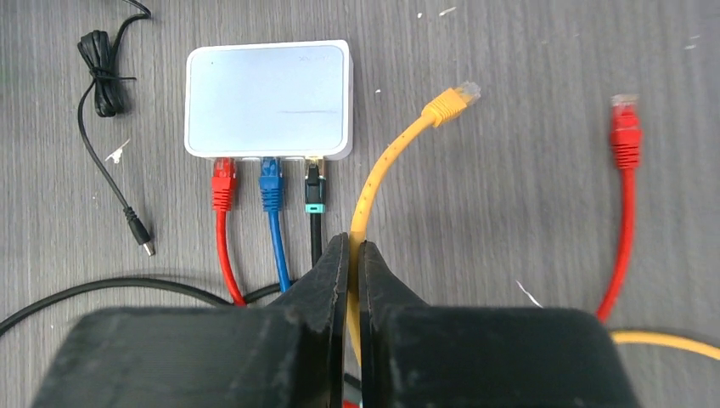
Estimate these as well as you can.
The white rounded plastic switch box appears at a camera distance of 22 centimeters.
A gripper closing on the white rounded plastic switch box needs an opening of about 7 centimeters.
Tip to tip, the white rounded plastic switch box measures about 10 centimeters.
